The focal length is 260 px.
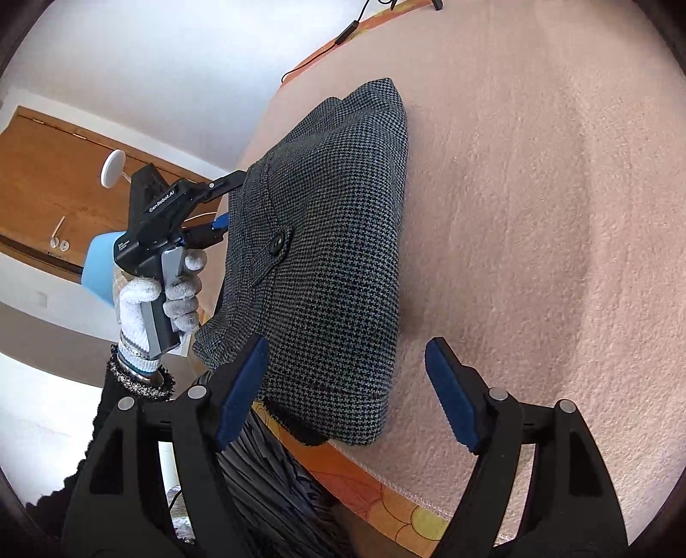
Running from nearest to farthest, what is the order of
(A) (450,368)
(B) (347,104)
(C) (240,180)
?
(A) (450,368), (B) (347,104), (C) (240,180)

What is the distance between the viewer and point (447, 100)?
200 millimetres

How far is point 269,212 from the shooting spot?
221mm

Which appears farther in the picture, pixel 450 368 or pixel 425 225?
pixel 425 225

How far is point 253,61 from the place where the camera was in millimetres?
563

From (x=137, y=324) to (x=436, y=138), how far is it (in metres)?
0.366

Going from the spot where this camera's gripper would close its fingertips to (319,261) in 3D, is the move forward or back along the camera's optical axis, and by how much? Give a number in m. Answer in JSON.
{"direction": "forward", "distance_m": 0.034}

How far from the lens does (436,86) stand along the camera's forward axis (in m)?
0.214

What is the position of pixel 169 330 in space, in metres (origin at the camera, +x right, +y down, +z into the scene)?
(-0.191, 0.065, 0.242)

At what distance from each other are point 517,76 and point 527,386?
0.247 m

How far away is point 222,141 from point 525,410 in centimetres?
151.7

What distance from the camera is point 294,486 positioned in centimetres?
30.5

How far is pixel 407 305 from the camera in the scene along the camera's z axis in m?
0.180

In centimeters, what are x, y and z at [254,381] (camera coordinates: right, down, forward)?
(-3.6, 4.4, 9.5)

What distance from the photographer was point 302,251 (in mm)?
178

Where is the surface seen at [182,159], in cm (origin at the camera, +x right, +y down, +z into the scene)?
(-105.4, -73.6, 139.5)

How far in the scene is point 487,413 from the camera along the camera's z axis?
2.60 inches

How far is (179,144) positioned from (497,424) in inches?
72.99

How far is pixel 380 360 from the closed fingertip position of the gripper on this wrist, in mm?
26

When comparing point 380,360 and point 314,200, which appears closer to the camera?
point 380,360

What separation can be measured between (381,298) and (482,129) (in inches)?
6.22

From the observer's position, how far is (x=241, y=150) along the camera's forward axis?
127.0cm

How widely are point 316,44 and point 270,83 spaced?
26.0 centimetres

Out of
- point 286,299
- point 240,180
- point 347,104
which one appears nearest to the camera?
point 286,299

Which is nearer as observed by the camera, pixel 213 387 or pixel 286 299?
pixel 213 387

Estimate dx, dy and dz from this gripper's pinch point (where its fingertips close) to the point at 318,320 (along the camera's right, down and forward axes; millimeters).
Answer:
(-16, -8, 22)

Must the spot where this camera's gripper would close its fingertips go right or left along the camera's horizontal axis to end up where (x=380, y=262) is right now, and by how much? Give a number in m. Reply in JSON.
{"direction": "right", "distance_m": 0.020}
